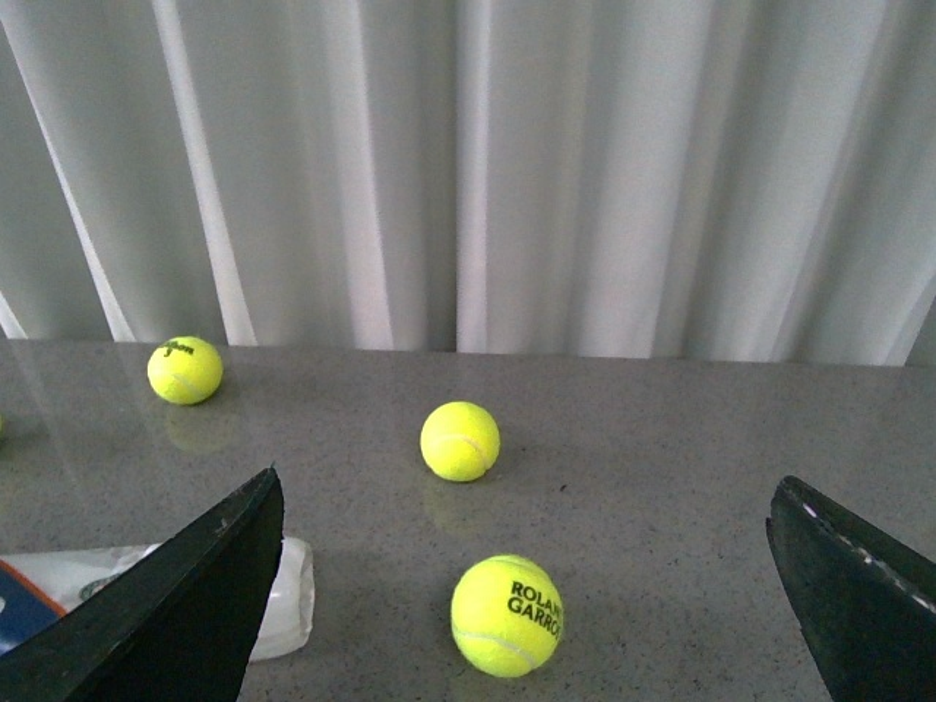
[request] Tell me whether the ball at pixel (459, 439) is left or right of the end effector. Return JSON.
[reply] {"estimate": "left"}
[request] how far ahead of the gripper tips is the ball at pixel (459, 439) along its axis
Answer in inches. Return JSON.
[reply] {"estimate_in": 12.1}
